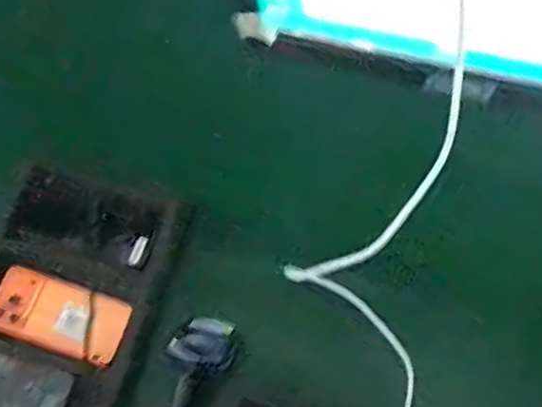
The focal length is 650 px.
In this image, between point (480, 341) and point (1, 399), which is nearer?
point (480, 341)

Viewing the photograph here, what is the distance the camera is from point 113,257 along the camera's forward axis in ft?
2.686

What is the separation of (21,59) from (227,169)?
28.8 centimetres

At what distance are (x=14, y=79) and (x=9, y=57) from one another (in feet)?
0.088

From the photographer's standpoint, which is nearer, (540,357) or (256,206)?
(540,357)

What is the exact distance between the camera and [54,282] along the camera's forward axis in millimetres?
823

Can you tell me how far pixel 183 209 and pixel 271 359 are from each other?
0.220 meters

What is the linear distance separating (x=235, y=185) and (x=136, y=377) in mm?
253

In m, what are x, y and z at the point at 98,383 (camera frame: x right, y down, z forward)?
(-0.200, 0.212, 0.780)

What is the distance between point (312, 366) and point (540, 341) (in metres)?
0.238

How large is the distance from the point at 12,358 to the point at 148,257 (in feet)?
0.635

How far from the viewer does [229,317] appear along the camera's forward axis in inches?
29.91

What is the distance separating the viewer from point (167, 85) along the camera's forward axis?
0.812 metres

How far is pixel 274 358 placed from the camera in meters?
0.706

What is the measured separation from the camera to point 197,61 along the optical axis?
805mm

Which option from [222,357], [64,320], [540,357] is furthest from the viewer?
[64,320]

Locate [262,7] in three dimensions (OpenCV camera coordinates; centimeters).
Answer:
(-0.3, -10.9, 38.0)

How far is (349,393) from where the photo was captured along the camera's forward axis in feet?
2.156

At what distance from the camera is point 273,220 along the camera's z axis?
2.538 ft

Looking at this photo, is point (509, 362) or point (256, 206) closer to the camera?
point (509, 362)

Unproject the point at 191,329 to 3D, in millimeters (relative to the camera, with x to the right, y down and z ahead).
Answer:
(-89, 145, 754)

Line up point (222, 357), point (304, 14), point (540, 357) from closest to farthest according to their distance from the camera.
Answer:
point (304, 14) → point (540, 357) → point (222, 357)

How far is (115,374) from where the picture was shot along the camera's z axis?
2.568ft
